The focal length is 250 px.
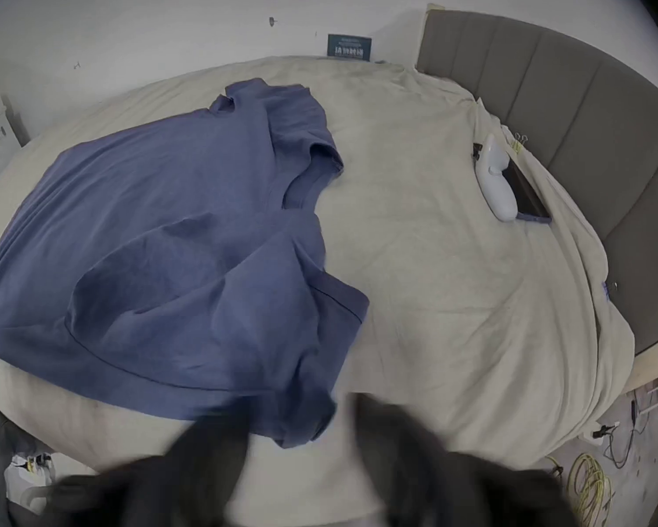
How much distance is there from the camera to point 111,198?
225 mm

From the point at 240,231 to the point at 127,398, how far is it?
18.3cm

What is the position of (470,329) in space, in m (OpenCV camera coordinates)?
(0.113, 0.049, 0.174)

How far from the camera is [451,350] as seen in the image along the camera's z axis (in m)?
0.164

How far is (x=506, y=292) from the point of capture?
0.640ft

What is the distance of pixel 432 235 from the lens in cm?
22.5

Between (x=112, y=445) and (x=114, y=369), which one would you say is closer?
(x=112, y=445)

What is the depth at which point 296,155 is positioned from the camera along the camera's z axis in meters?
0.264

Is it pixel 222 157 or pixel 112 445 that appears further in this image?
pixel 222 157

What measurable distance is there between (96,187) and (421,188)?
42.3 cm

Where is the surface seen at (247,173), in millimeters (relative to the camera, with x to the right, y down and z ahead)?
(-85, -98, 249)

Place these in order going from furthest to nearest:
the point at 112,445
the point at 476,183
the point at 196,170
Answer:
the point at 476,183
the point at 196,170
the point at 112,445

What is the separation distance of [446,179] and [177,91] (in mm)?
700

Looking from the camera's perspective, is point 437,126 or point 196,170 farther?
point 437,126

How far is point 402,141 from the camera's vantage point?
31.5 centimetres

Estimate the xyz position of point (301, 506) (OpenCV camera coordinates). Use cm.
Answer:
(-1.3, 15.1, 10.5)

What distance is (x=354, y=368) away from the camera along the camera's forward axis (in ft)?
0.509

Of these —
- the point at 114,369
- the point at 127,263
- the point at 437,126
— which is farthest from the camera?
the point at 437,126

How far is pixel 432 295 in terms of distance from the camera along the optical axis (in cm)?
18.9

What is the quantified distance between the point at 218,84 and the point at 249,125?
0.377 m

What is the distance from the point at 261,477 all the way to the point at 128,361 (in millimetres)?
155

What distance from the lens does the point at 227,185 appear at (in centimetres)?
23.8

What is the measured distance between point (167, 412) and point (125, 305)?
0.368ft
